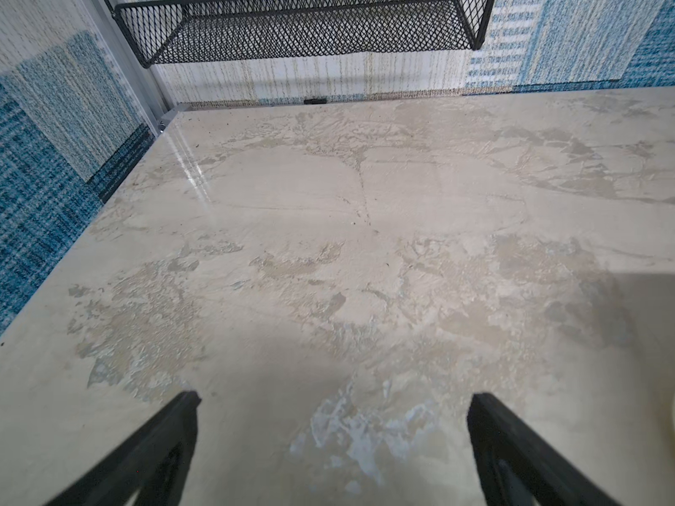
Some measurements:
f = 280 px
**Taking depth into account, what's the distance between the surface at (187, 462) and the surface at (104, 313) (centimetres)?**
Estimated: 17.1 cm.

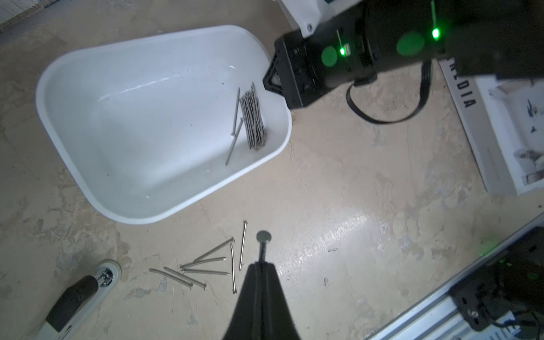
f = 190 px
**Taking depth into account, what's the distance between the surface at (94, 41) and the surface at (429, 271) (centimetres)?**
Estimated: 66.6 cm.

